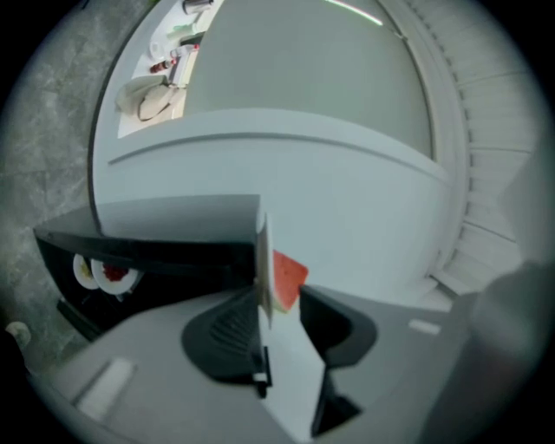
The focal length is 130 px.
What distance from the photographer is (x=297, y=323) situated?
1.833 ft

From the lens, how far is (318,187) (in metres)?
0.458

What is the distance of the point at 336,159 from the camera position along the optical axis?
0.443m

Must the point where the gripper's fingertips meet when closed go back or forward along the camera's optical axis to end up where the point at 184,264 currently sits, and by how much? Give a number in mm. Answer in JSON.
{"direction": "back", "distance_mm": 22}

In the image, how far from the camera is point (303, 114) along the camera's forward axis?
1.218 ft

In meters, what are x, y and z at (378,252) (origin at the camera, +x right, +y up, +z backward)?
(0.519, -0.161, -0.575)

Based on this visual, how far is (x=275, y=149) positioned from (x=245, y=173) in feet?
0.428

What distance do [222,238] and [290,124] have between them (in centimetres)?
45.0

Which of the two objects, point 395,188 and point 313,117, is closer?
point 313,117

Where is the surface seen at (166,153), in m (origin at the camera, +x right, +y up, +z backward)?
(-0.409, 0.250, -0.360)

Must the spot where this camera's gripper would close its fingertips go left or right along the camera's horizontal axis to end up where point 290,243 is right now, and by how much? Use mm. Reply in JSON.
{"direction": "right", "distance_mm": 39}

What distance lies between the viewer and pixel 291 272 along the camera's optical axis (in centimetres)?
16.4

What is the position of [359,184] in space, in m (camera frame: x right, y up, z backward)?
(0.331, 0.155, -0.476)

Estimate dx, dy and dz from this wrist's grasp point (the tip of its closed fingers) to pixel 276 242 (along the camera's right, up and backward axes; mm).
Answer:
(-17, -23, -373)

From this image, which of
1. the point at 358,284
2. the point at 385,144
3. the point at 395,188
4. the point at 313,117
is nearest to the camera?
the point at 313,117

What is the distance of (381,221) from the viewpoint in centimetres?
53.3

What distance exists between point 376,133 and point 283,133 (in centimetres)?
40.9

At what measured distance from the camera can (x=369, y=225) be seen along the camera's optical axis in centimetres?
52.7

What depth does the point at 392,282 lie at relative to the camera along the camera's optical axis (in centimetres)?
66.6

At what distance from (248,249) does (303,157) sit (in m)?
0.433

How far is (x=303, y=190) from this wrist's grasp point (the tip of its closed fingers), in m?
0.390

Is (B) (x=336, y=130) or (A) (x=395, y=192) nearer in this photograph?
(B) (x=336, y=130)

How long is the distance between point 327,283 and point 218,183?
0.624 meters

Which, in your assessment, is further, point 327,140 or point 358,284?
point 358,284

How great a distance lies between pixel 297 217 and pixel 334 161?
255 mm

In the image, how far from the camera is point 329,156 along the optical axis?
17.27 inches

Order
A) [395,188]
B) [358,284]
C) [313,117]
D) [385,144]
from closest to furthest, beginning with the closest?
[313,117] < [385,144] < [395,188] < [358,284]
